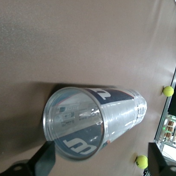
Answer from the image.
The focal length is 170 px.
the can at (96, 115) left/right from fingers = 1 centimeter to the left
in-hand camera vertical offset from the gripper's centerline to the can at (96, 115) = 3 centimeters up
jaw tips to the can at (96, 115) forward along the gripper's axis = 4 centimeters
